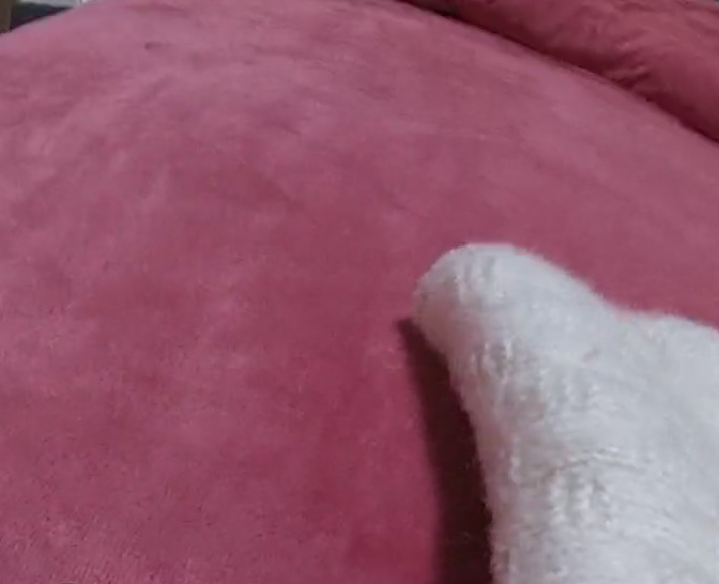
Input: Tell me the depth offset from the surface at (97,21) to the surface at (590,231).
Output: -114 mm.
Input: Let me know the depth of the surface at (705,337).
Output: 234 mm.
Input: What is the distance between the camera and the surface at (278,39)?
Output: 481 mm.
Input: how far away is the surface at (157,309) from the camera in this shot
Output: 184 mm.
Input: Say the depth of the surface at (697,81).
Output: 866 mm.
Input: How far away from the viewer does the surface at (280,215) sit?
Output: 246 mm.
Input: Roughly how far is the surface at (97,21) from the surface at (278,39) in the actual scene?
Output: 139 mm.
